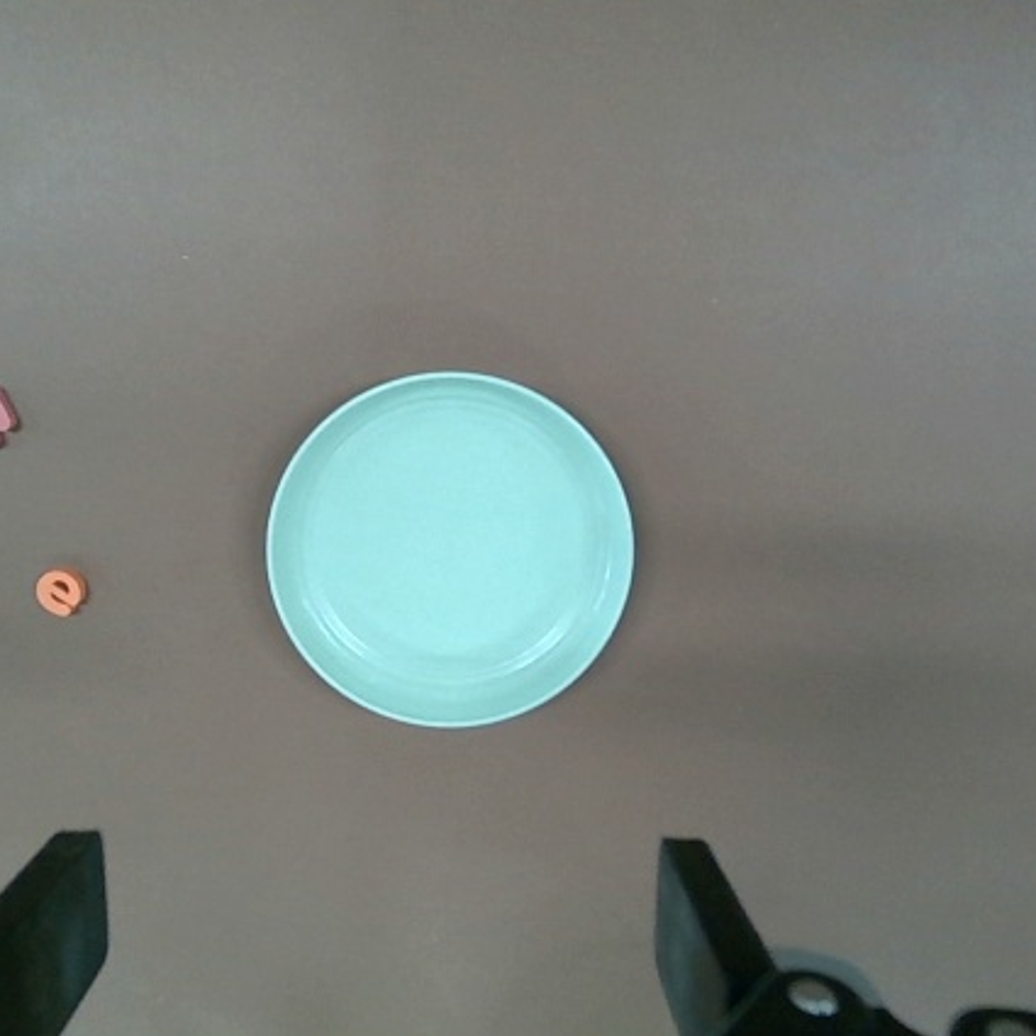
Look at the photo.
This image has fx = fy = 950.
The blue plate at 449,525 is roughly 20 centimeters across.
